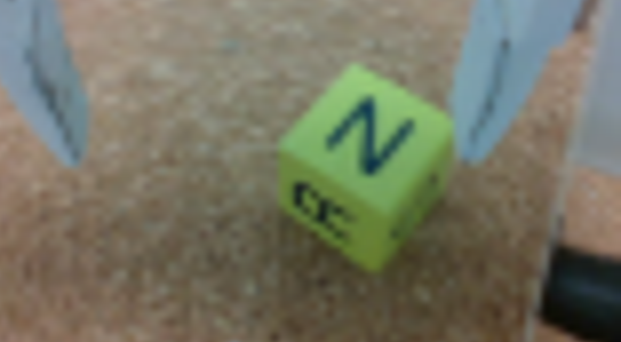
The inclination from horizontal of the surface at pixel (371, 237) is 89°.
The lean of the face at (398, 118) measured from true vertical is 88°.
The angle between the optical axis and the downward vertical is 32°.
